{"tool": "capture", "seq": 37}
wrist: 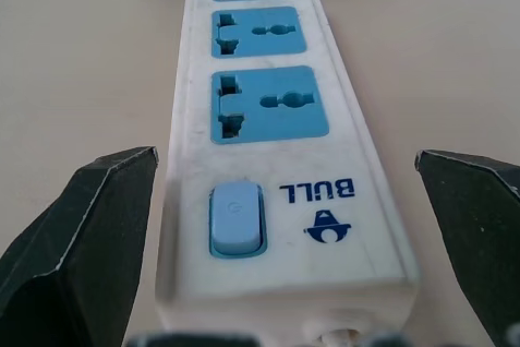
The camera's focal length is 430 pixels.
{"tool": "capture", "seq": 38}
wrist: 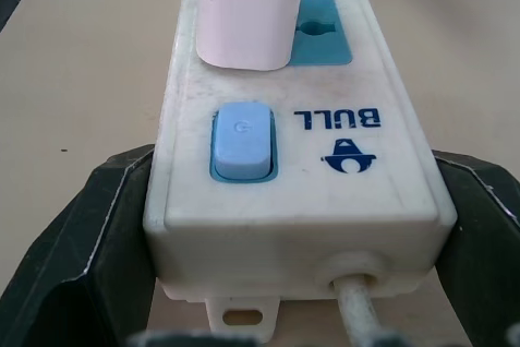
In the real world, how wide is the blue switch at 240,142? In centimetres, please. ~1.1 centimetres
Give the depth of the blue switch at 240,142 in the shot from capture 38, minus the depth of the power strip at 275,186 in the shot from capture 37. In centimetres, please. -2.8 centimetres
